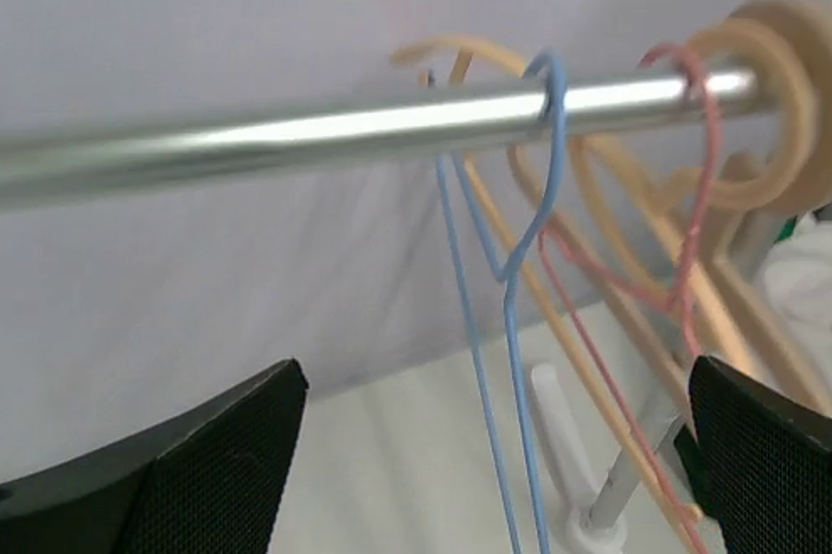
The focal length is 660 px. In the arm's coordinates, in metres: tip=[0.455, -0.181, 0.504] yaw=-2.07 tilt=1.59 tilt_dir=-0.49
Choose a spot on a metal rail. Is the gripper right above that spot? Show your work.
Metal rail: pixel (211, 152)
Where the gripper would land: below the picture
Error right in the picture: about -0.074 m
Error up in the picture: about 0.051 m
Picture right, in the arm's axes = (cos(yaw), sin(yaw)) = (cos(-2.07), sin(-2.07)) = (-0.479, -0.878)
Picture up, in the arm's axes = (-sin(yaw), cos(yaw)) = (0.878, -0.479)
Move = error right * picture right + error up * picture up = -0.074 * (-0.479, -0.878) + 0.051 * (0.878, -0.479) = (0.080, 0.041) m
Goal = tip + move = (0.455, -0.181) + (0.080, 0.041) = (0.535, -0.140) m
Distance to move = sqrt(0.080^2 + 0.041^2) = 0.090 m
Lined up (within 0.02 m)? 0.090 >= 0.02, so no
